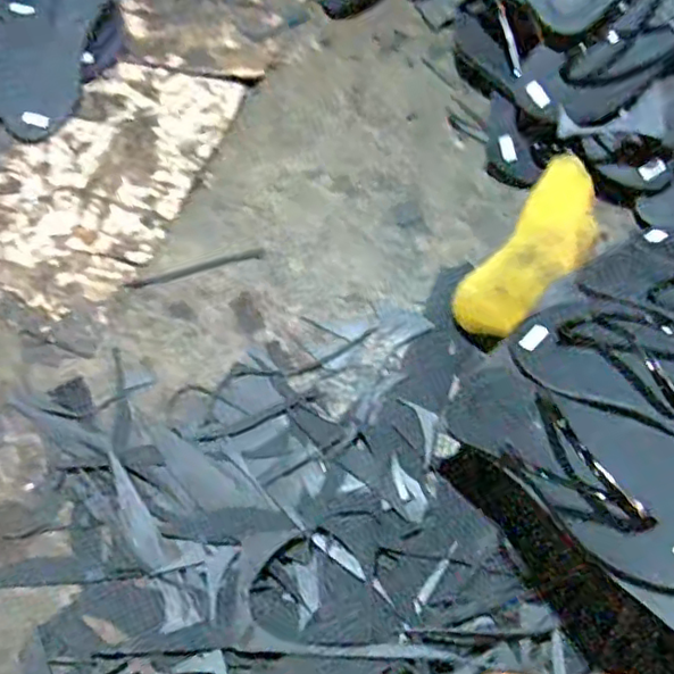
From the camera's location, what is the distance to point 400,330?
73.4 centimetres

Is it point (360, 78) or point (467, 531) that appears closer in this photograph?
point (467, 531)

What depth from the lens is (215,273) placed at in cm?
79.9

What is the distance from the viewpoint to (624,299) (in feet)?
1.857

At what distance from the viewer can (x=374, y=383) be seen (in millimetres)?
708

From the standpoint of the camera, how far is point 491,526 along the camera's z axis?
60.9 centimetres

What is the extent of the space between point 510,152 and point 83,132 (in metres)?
0.530

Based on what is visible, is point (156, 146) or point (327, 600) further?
point (156, 146)

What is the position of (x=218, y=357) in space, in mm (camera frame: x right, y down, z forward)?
(-124, 23, 751)

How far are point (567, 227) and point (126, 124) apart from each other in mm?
564

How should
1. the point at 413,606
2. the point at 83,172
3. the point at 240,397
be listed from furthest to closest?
the point at 83,172
the point at 240,397
the point at 413,606

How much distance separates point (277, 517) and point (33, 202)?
491mm

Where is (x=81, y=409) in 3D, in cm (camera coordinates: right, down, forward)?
(-26.2, 7.7, 73.8)

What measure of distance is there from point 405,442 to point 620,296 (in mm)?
246

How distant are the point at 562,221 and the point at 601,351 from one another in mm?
210

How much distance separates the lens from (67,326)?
0.779 meters

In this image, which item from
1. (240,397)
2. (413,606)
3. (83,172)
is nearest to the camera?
(413,606)

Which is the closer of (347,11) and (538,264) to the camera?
(538,264)

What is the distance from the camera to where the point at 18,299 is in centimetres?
79.8

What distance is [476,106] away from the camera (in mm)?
832

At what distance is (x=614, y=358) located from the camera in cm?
51.9

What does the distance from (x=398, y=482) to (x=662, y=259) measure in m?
0.320

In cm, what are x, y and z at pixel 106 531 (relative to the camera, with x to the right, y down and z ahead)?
(-22.0, 18.9, 67.8)
